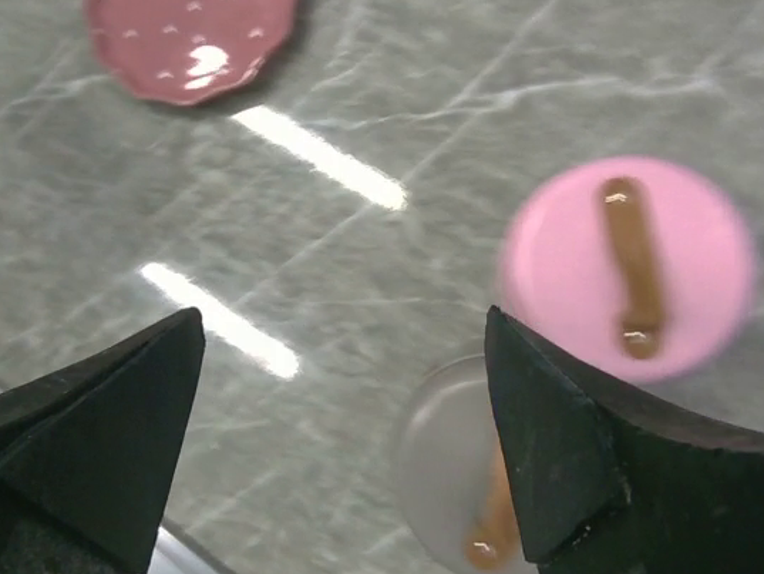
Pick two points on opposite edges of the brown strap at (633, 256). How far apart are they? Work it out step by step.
Physical span ≈ 8.1 cm
Edge pixels: (623, 178), (647, 358)
Span in the image = √((647 - 623)² + (358 - 178)²) = 182 px
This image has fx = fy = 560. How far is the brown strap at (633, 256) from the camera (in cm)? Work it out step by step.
Depth = focal length · physical span / span in the image = 560 · 8.1 / 182 = 24.9 cm
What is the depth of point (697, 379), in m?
0.391
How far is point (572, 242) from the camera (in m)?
0.263
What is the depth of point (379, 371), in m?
0.434
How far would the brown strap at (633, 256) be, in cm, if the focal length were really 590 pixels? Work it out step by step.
Depth = focal length · physical span / span in the image = 590 · 8.1 / 182 = 26.3 cm
